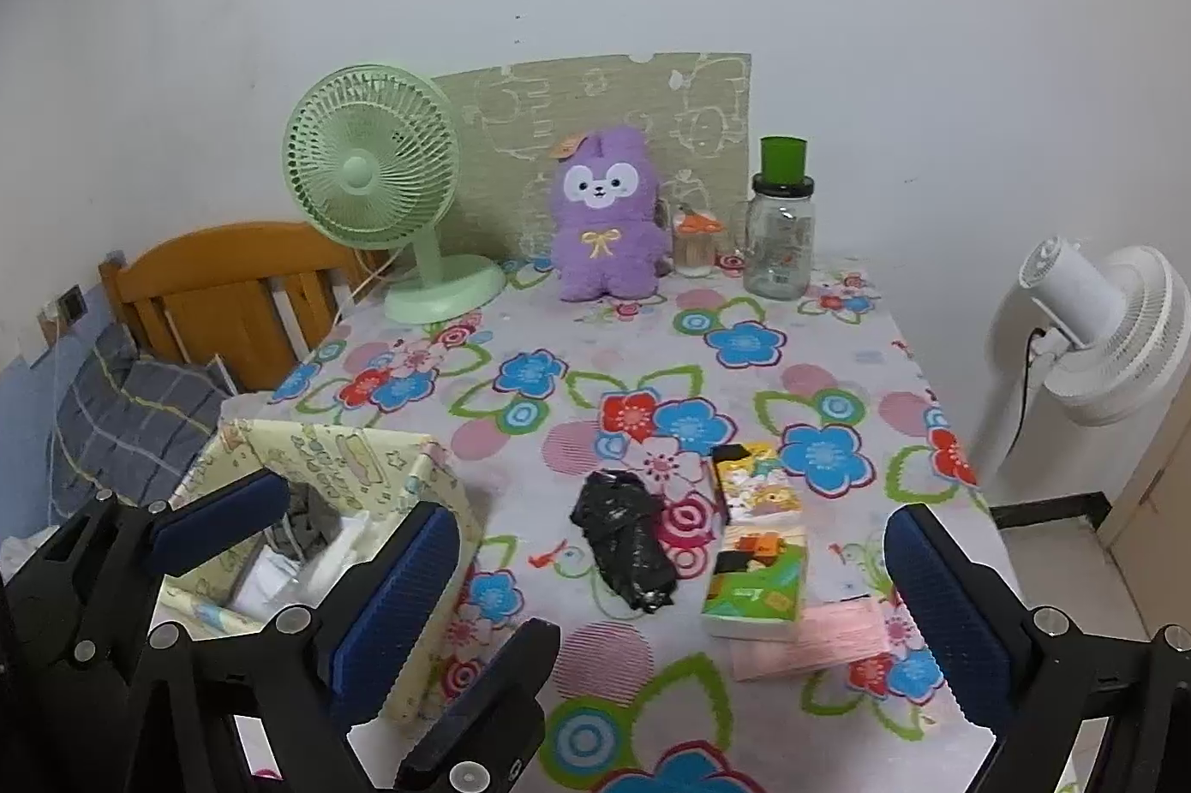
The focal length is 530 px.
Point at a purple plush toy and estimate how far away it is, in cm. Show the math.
Pixel: (610, 245)
Edges: (552, 215), (654, 211)
Apparent size = sqrt((654 - 552)^2 + (215 - 211)^2) = 102 px
Real size ≈ 12.4 cm
Distance from the camera = focal length * real size / apparent size = 530 * 12.4 / 102 = 64.4 cm
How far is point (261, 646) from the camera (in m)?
0.056
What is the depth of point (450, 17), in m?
0.555
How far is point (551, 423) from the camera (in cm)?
44.4
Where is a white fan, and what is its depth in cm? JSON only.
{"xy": [1095, 338], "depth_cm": 56.0}
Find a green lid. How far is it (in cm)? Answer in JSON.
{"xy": [781, 152], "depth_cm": 53.2}
